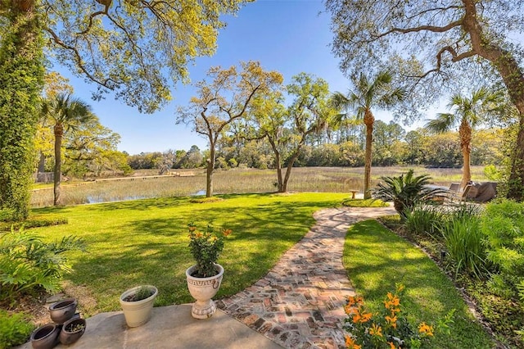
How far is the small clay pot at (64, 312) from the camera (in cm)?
233.8
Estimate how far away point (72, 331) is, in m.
2.241
